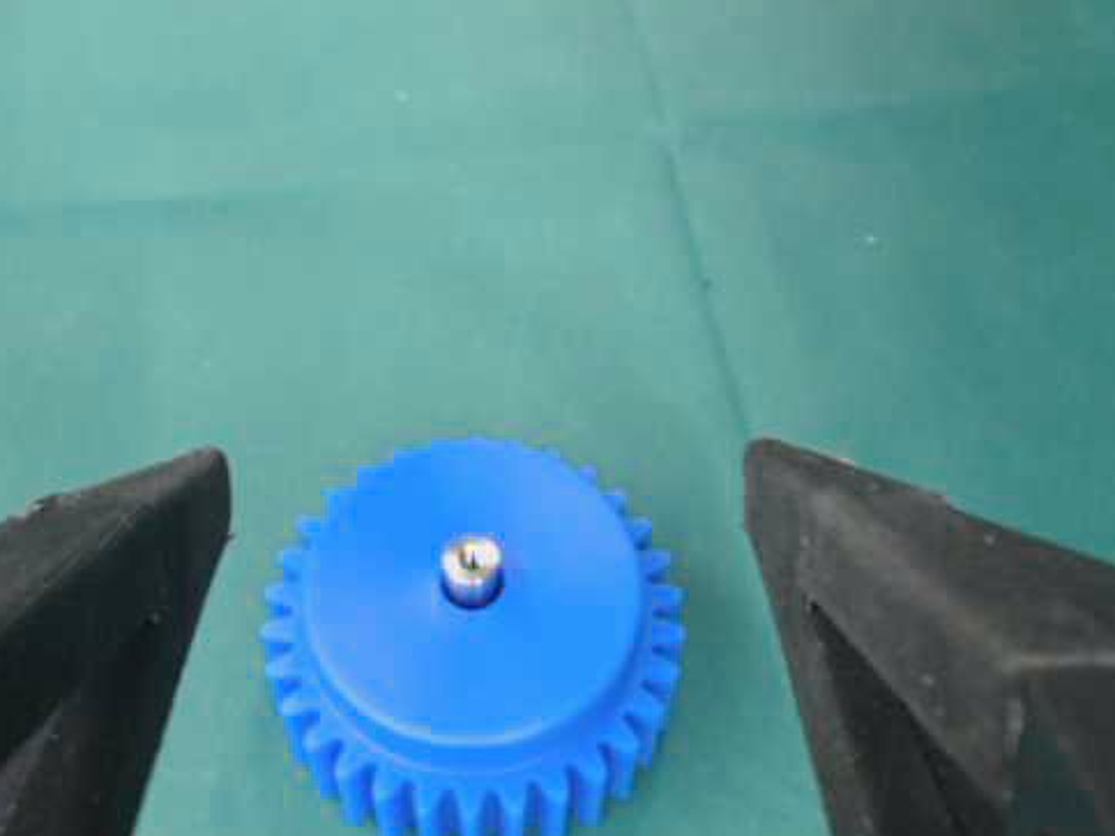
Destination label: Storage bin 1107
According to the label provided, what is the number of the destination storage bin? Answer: The destination is storage bin 1107.
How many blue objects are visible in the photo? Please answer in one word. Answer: One
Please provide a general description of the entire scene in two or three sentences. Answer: A blue gear with teeth around its rim rests on a green surface, with a small metallic shaft protruding through its centre. Dark gripper fingers are visible on the left and right sides, with the gear between them. The green surface has faint creases and is otherwise largely bare.
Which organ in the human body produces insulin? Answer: The pancreas
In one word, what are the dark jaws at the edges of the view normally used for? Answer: Gripping
